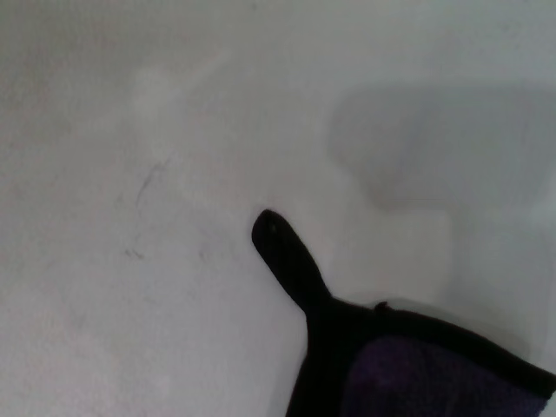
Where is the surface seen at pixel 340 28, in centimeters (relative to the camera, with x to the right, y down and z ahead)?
(2.5, -8.0, 23.3)

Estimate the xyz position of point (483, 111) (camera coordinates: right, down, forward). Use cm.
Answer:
(9.0, -4.4, 24.0)

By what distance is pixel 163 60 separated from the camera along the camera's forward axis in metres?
0.218

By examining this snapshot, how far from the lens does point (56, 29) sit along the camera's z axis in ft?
0.701

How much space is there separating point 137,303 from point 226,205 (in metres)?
0.052

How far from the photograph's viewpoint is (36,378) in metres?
0.201

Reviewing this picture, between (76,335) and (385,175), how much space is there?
14.2 centimetres

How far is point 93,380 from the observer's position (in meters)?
0.204

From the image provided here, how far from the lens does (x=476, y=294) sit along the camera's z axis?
231 millimetres

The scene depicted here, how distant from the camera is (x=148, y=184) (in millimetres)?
212

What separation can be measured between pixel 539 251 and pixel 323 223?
9.9 centimetres

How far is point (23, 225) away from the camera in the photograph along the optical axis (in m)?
0.203

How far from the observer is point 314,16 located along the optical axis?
0.756 ft

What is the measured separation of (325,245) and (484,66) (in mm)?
112

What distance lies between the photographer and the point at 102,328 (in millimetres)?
206

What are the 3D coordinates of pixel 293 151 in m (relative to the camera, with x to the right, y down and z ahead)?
(0.004, -0.025, 0.222)

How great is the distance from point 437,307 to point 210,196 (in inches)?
4.26

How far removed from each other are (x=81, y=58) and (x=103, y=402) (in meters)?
0.136
